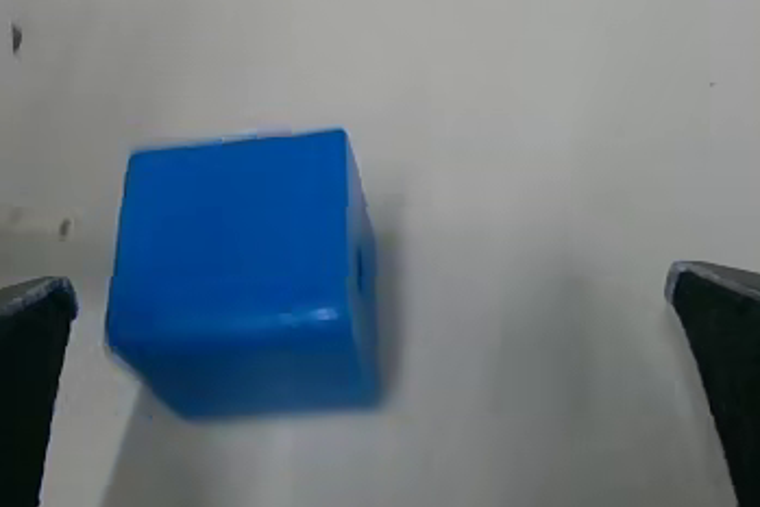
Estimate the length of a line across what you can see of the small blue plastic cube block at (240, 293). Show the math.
True span ≈ 3.5 cm
Edges: (229, 143), (249, 412)
Apparent span = sqrt((249 - 229)^2 + (412 - 143)^2) = 270 px
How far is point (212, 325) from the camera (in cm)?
9.7
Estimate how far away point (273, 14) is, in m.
0.155
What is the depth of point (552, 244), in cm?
11.8
